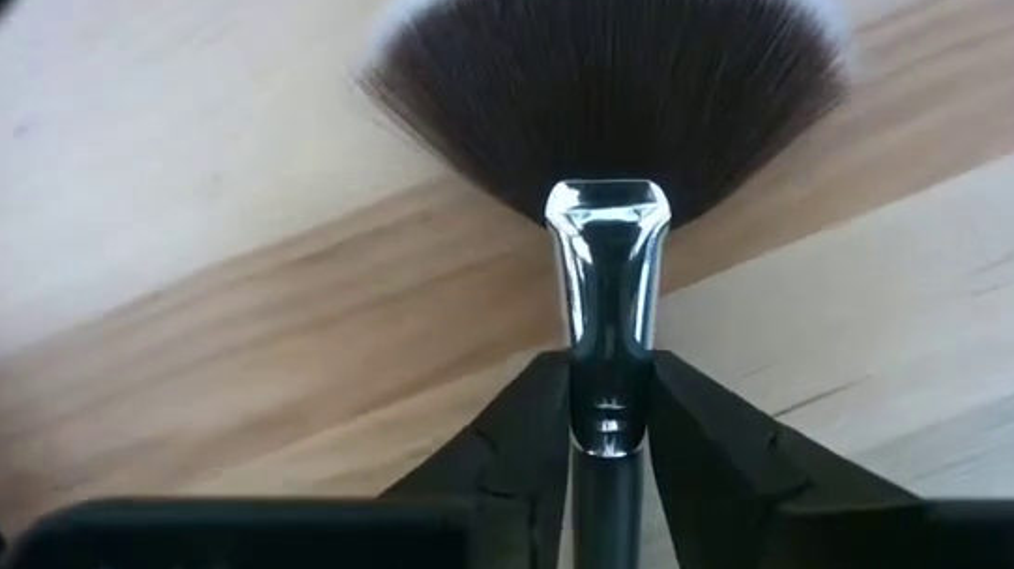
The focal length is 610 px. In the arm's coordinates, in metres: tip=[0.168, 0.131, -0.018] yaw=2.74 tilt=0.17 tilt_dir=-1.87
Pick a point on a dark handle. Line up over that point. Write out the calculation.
Dark handle: pixel (607, 515)
Spot straight below the gripper: (611, 379)
Gap right in the image ≈ -0.001 m
Gap up in the image ≈ -0.020 m
Image right, in the arm's axes = (cos(yaw), sin(yaw)) = (cos(2.74), sin(2.74)) = (-0.920, 0.391)
Image up, in the arm's axes = (-sin(yaw), cos(yaw)) = (-0.391, -0.920)
Move = gap right * image right + gap up * image up = -0.001 * (-0.920, 0.391) + (-0.020) * (-0.391, -0.920) = (0.009, 0.018) m
Goal = tip + move = (0.168, 0.131) + (0.009, 0.018) = (0.177, 0.149) m
Length of the move = sqrt(0.009^2 + 0.018^2) = 0.02012 m
Lined up before moving (within 0.02 m)? 0.02012 >= 0.02, so no
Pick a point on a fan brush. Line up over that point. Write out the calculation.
Fan brush: pixel (607, 100)
Spot straight below the gripper: (611, 379)
Gap right in the image ≈ -0.002 m
Gap up in the image ≈ 0.047 m
Image right, in the arm's axes = (cos(yaw), sin(yaw)) = (cos(2.74), sin(2.74)) = (-0.920, 0.391)
Image up, in the arm's axes = (-sin(yaw), cos(yaw)) = (-0.391, -0.920)
Move = gap right * image right + gap up * image up = -0.002 * (-0.920, 0.391) + 0.047 * (-0.391, -0.920) = (-0.017, -0.044) m
Goal = tip + move = (0.168, 0.131) + (-0.017, -0.044) = (0.151, 0.087) m
Length of the move = sqrt((-0.017)^2 + (-0.044)^2) = 0.047 m
Lined up before moving (within 0.02 m)? 0.047 >= 0.02, so no
